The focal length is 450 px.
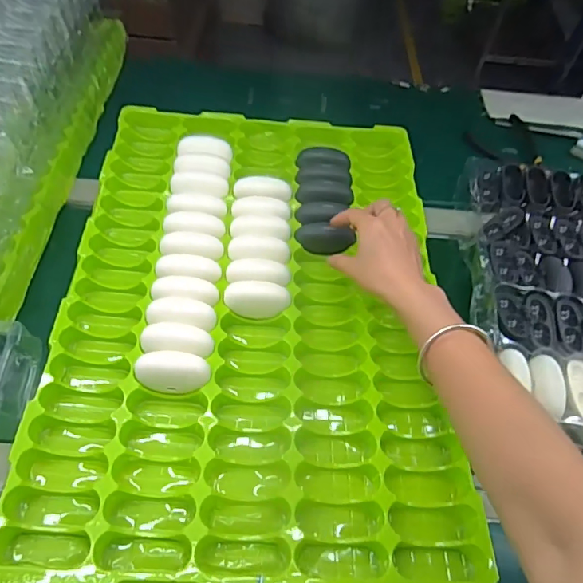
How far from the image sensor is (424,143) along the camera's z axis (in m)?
0.69

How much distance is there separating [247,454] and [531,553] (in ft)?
0.75

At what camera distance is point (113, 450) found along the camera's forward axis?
1.148 feet

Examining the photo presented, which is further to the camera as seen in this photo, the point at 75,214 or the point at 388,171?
the point at 388,171

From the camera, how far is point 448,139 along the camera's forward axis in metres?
0.69

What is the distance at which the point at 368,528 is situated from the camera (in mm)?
353

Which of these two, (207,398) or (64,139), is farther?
(64,139)

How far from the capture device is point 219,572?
0.32 m

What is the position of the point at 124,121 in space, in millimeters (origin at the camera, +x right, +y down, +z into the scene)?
(-223, -217, 620)

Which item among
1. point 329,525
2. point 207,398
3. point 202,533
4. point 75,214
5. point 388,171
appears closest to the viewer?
point 202,533

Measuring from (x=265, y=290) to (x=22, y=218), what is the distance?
0.920 ft

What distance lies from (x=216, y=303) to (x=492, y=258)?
0.31 meters

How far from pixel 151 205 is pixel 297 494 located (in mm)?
378

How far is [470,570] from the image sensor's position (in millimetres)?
338

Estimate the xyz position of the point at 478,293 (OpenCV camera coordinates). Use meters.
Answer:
(0.198, 0.007, 0.489)

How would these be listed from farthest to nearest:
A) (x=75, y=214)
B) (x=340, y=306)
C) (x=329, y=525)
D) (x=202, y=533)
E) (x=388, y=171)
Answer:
1. (x=388, y=171)
2. (x=75, y=214)
3. (x=340, y=306)
4. (x=329, y=525)
5. (x=202, y=533)

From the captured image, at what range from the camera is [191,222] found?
51.4 centimetres

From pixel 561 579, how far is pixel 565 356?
0.852 feet

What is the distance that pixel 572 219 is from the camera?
59.2 centimetres

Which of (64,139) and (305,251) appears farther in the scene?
(64,139)

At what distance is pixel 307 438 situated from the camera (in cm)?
39.9

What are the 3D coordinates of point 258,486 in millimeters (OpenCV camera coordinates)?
(-30, 172, 369)

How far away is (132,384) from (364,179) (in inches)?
15.19
